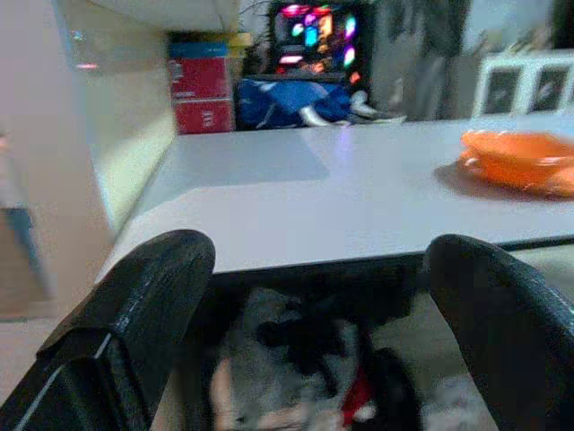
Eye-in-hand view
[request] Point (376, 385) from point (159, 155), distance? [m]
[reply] 0.731 m
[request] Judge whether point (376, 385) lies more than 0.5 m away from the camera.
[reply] Yes
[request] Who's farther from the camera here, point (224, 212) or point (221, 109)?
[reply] Point (221, 109)
